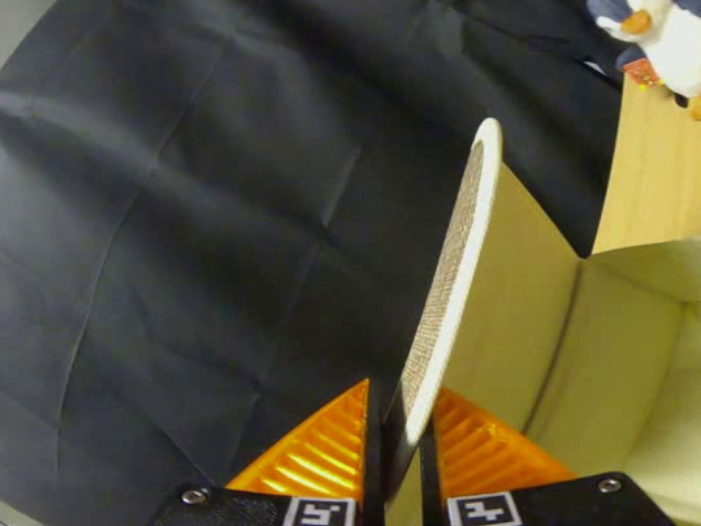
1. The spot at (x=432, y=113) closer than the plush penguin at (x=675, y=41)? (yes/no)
No
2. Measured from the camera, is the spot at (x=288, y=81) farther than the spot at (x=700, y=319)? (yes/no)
Yes
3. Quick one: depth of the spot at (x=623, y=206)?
517 mm
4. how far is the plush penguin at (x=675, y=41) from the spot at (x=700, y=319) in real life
341 mm
